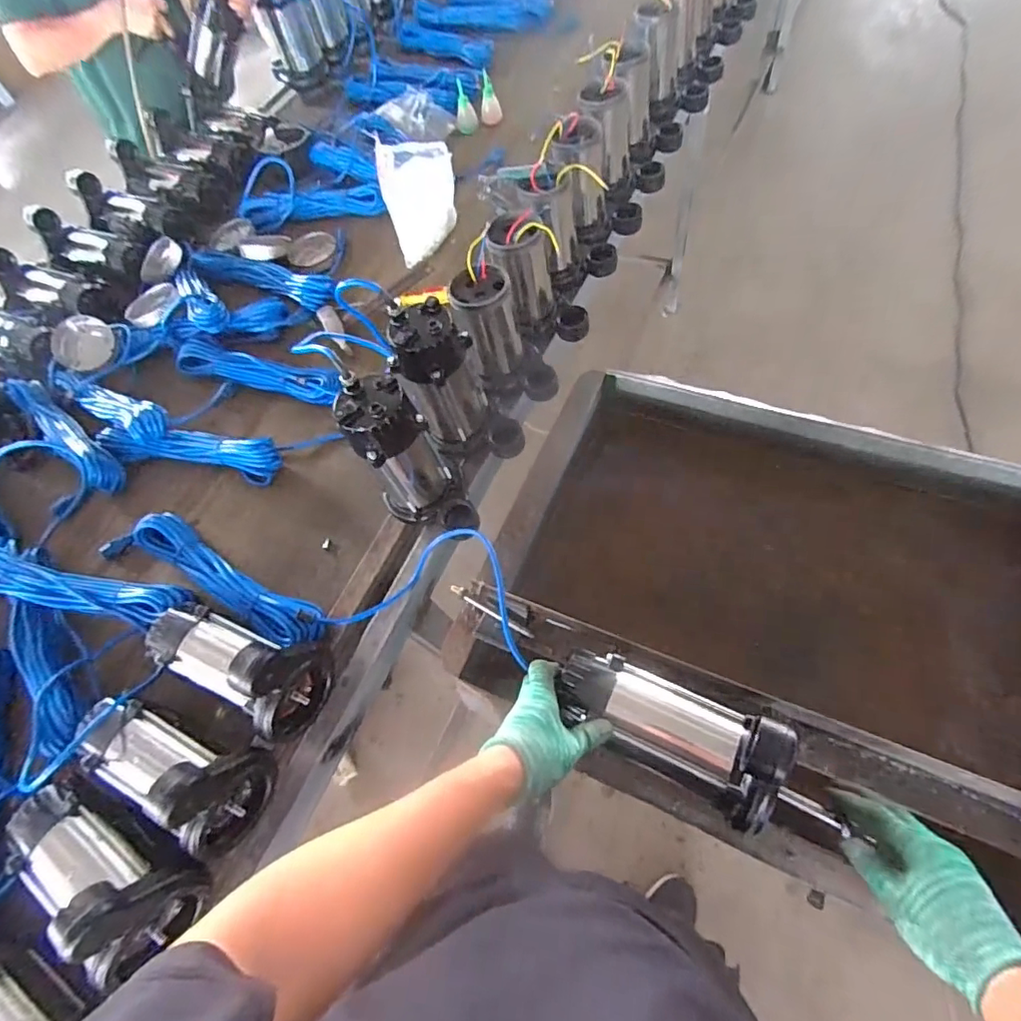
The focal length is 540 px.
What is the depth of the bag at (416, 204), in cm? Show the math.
Edge pixels: (404, 142), (423, 261)
Real size: about 23.5 cm
Apparent size = sqrt((423 - 404)^2 + (261 - 142)^2) = 121 px
Distance = focal length * real size / apparent size = 540 * 23.5 / 121 = 104.9 cm
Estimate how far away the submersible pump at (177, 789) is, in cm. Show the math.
Edge pixels: (79, 742), (263, 812)
Real size: about 23.4 cm
Apparent size = sqrt((263 - 79)^2 + (812 - 742)^2) = 197 px
Distance = focal length * real size / apparent size = 540 * 23.4 / 197 = 64.1 cm
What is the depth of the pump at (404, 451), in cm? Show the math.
Edge pixels: (352, 376), (447, 528)
Real size: about 23.9 cm
Apparent size = sqrt((447 - 352)^2 + (528 - 376)^2) = 179 px
Distance = focal length * real size / apparent size = 540 * 23.9 / 179 = 72.1 cm
